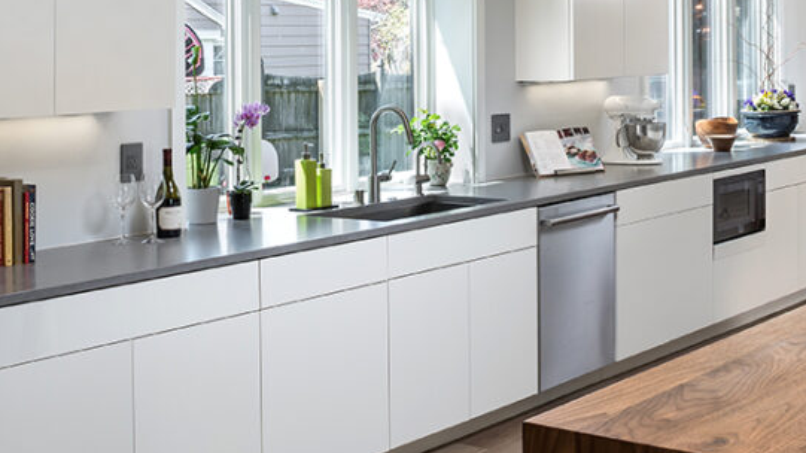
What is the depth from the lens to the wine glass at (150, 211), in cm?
410.2
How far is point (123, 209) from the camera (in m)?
3.998
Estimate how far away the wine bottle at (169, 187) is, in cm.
402.7
